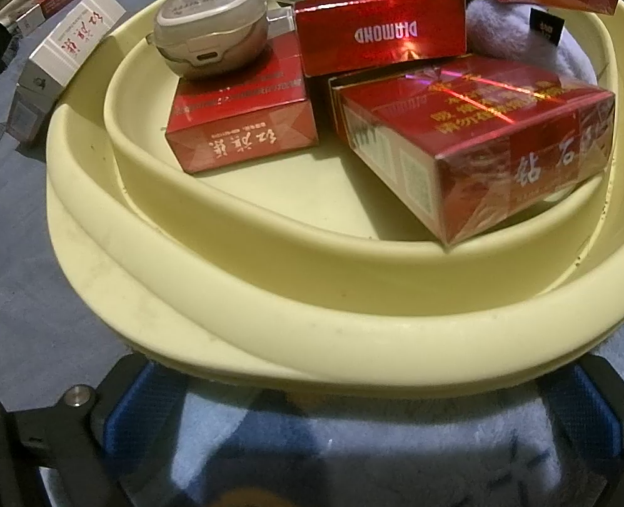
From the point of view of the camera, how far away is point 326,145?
0.128 metres

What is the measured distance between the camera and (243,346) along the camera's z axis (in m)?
0.068

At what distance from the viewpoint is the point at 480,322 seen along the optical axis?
0.196 ft

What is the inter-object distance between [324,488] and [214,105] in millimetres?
116

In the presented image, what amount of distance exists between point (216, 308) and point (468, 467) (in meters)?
0.068

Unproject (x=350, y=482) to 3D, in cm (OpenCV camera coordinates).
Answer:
(0.7, 5.5, 7.9)

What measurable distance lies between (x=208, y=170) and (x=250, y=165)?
1.5 cm

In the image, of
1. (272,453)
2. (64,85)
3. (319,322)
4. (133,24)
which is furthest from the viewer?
(133,24)

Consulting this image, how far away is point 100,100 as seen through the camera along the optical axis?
0.139 meters

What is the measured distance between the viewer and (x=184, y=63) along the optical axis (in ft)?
0.388

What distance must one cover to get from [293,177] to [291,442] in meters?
0.079

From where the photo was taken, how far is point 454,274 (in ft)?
0.253

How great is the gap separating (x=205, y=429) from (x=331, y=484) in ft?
0.110

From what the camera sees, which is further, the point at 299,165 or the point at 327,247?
the point at 299,165

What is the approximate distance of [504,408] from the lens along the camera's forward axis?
84 millimetres

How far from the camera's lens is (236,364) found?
0.222ft

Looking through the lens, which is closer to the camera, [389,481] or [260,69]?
[389,481]

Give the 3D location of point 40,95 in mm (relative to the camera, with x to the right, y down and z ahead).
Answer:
(-113, -57, 118)

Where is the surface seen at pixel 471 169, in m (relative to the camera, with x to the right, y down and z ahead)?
(0.030, -0.015, 0.066)

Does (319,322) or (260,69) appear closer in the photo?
(319,322)

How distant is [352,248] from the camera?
78 millimetres

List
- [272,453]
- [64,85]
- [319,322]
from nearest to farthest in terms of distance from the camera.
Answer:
[319,322]
[272,453]
[64,85]
